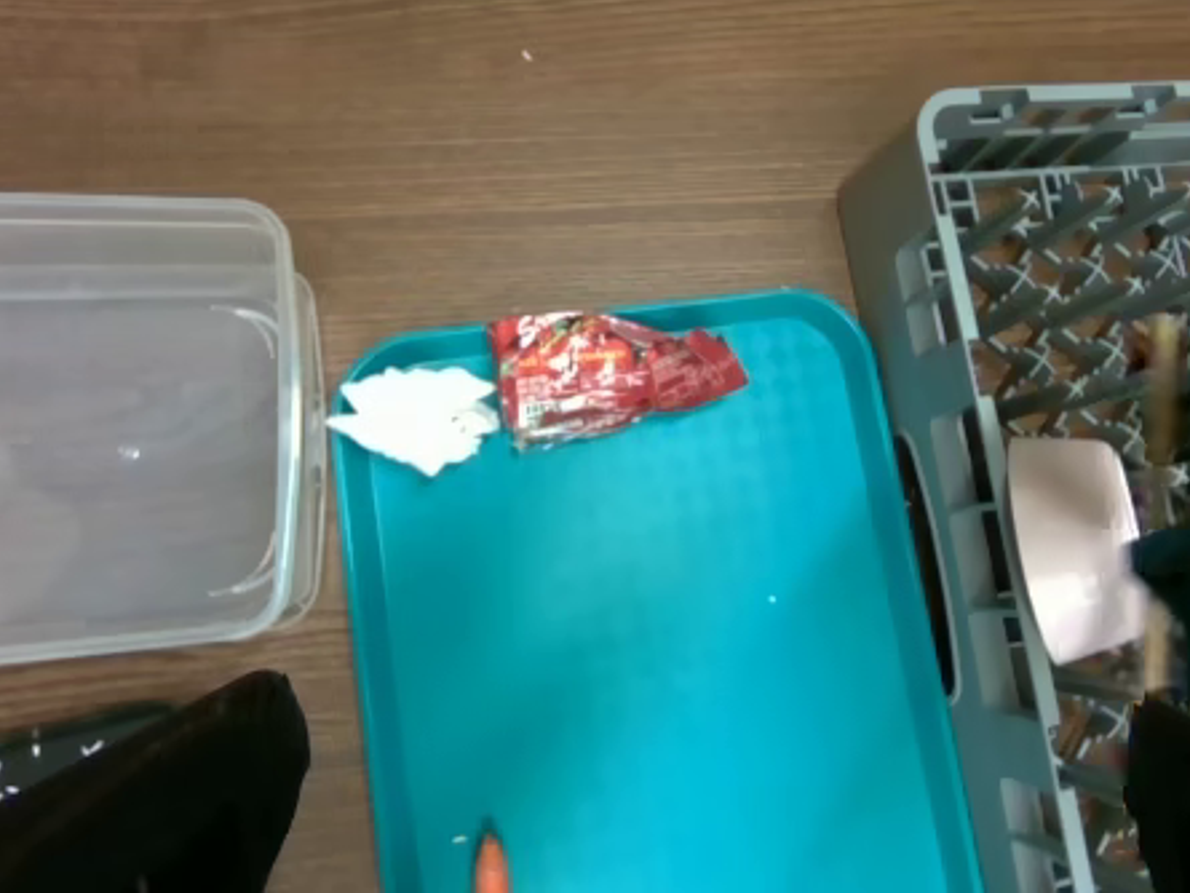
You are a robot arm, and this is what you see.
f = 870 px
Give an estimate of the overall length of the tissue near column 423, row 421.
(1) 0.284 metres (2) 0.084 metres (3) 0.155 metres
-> 2
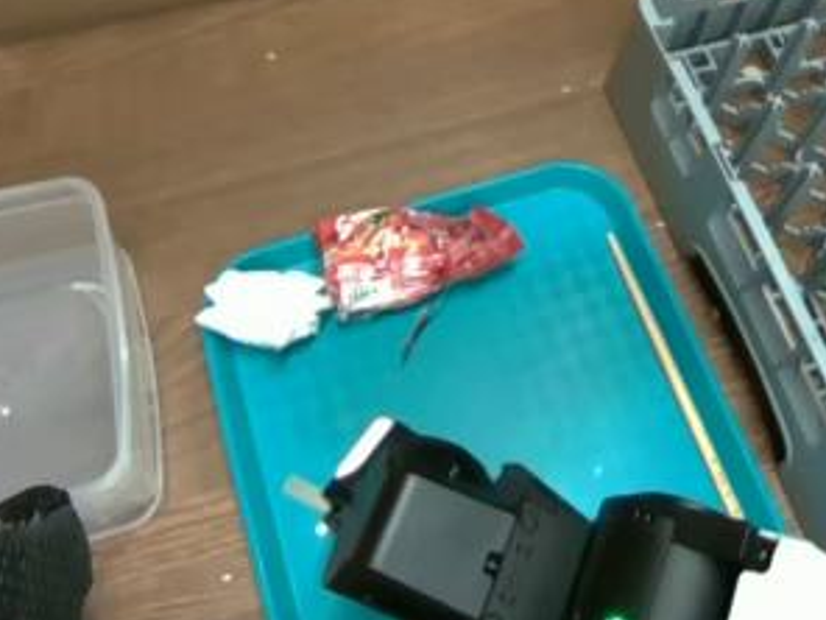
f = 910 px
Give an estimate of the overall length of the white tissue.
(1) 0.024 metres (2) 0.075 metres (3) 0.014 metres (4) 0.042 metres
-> 2
